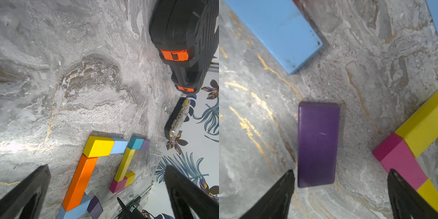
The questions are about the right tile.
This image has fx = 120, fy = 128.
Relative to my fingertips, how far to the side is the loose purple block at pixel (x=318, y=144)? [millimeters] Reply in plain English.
Centering the tool tip on the loose purple block at pixel (x=318, y=144) calls for a sideways translation of 20 mm to the left.
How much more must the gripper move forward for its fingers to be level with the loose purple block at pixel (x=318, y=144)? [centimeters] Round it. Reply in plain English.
Looking down the gripper's axis, the fingertips are behind the loose purple block at pixel (x=318, y=144) by 1 cm.
